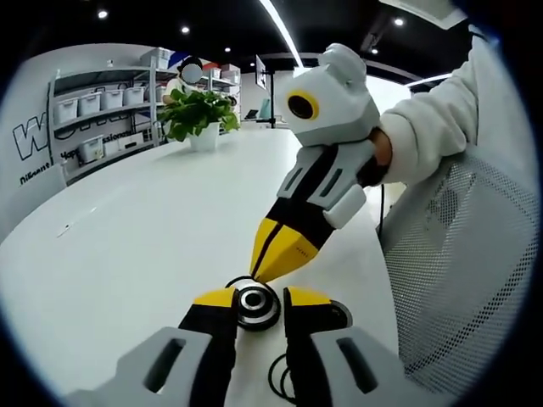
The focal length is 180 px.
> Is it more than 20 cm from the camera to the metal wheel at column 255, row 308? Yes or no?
no
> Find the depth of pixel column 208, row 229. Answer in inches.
9.7 in
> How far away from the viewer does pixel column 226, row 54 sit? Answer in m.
3.549 m
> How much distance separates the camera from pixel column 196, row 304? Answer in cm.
7.9 cm
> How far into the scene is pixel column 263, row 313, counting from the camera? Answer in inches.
4.8 in
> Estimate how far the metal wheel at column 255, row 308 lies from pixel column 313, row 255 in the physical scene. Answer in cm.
6.1 cm
